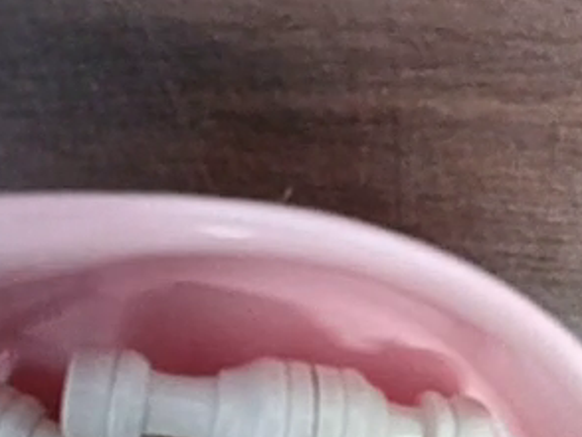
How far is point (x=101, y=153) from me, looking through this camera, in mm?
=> 103 millimeters.
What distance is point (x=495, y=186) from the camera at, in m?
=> 0.105 meters.
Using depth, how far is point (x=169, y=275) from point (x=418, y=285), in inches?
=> 1.5 inches.
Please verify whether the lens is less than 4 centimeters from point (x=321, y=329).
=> No.
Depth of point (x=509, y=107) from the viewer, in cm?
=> 10.5 centimeters.
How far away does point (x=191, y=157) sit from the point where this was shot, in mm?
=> 103 millimeters.
